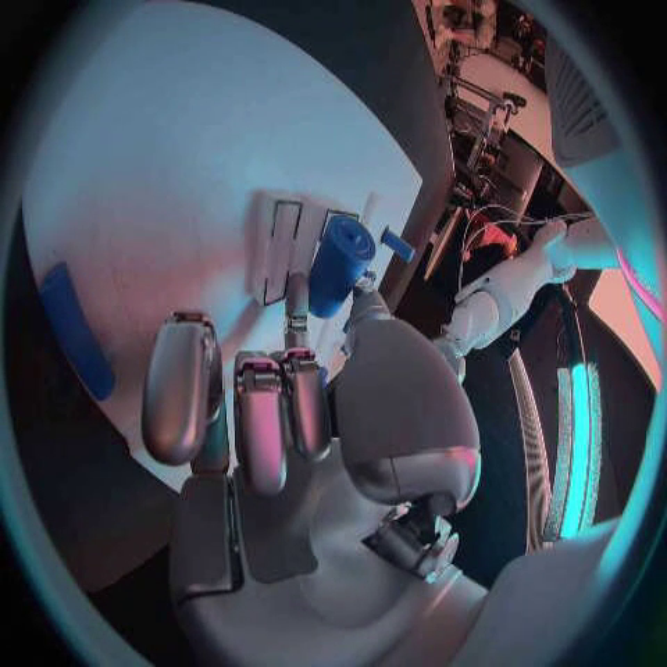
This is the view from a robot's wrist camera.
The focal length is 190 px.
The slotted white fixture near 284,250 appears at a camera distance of 103 mm.
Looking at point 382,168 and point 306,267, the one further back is point 382,168.
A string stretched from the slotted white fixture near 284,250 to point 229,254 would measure 31 mm.
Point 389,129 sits 124 mm from the camera.
